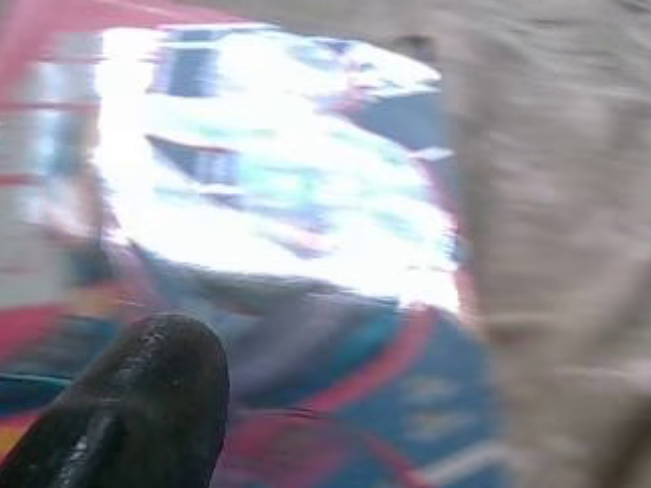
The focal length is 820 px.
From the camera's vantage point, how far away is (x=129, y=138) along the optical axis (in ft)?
0.837

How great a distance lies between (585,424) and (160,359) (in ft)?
0.538

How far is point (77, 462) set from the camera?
6.8 centimetres

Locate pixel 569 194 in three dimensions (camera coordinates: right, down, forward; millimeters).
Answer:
(91, -19, 298)

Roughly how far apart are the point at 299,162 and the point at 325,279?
0.050 meters

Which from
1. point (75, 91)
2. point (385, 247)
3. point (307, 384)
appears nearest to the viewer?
point (307, 384)

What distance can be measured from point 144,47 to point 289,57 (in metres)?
0.050

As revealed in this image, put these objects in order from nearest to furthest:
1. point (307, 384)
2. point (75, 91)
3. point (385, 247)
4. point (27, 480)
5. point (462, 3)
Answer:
point (27, 480) < point (307, 384) < point (385, 247) < point (75, 91) < point (462, 3)

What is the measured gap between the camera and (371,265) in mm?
235

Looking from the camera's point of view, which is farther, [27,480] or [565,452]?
[565,452]

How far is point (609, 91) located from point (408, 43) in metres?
0.098

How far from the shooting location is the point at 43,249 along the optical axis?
21.9cm

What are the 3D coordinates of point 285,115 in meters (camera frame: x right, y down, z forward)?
(-0.013, -0.042, 0.277)

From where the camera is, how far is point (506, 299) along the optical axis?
0.250 m

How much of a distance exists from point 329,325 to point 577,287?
9.4 centimetres

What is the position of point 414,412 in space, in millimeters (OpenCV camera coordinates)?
(22, 42, 201)

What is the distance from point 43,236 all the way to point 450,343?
0.362 ft

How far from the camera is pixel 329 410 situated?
0.650 feet

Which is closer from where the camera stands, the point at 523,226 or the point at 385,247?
the point at 385,247

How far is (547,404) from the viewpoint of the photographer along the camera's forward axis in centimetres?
22.2

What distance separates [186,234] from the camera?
23.1cm

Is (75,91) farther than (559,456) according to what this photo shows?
Yes

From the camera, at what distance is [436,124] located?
0.294m
